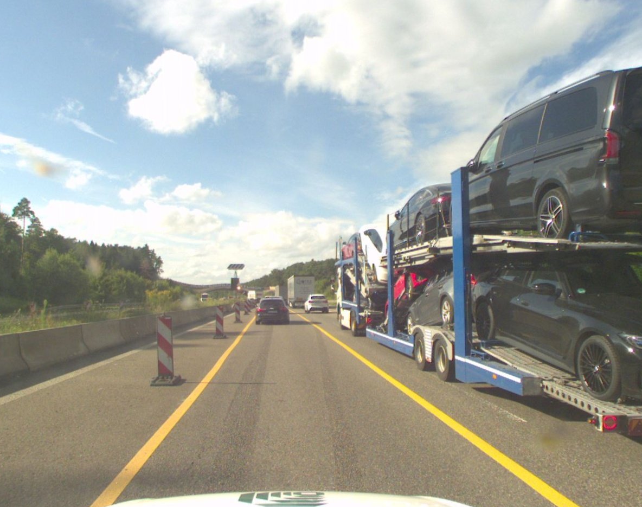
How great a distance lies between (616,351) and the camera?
17.6ft

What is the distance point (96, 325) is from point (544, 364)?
41.5 feet

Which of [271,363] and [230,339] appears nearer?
[271,363]

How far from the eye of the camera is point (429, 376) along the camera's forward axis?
1005 centimetres

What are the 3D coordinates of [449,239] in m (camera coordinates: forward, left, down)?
(9.52, -2.21, -0.22)

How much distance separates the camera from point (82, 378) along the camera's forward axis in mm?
9458

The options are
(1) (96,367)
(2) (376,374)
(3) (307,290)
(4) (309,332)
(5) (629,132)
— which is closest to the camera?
(5) (629,132)

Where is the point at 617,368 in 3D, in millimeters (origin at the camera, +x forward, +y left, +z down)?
(5361, -2869, 1131)

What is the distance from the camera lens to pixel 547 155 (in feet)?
22.4

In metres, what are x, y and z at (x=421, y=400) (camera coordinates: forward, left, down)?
(7.69, -1.43, 2.13)

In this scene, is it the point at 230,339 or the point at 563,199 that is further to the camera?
the point at 230,339

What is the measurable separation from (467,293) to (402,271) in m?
5.72

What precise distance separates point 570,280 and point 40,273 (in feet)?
214

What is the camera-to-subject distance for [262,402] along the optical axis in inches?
292

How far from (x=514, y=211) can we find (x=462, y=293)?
1.47m

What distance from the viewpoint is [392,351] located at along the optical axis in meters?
14.2

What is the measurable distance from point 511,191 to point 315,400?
4.16 metres

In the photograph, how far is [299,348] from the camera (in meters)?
15.2

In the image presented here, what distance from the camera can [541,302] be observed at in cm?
678

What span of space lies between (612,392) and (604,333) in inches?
22.7

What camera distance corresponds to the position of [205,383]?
894 cm

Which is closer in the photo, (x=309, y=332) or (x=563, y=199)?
(x=563, y=199)

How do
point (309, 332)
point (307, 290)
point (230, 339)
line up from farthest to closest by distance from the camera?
point (307, 290) → point (309, 332) → point (230, 339)
